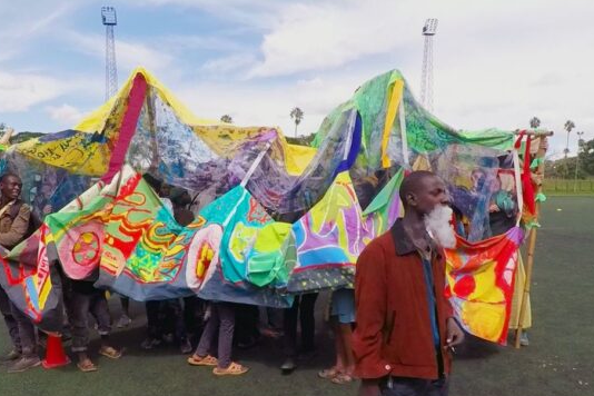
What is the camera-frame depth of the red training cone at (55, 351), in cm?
500.0
